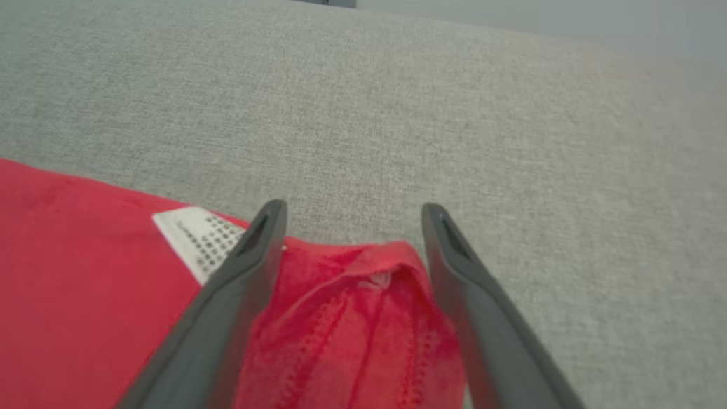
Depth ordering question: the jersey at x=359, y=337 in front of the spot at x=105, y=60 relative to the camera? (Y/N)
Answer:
Y.
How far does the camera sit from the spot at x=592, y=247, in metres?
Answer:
Approx. 0.127 metres.
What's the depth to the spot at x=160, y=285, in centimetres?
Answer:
Approx. 11.0 centimetres.
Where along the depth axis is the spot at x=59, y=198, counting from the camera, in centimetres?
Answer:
Approx. 12.3 centimetres.
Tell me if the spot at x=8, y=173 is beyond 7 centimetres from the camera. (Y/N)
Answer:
Y.
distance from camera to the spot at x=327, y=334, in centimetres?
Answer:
Approx. 10.2 centimetres.
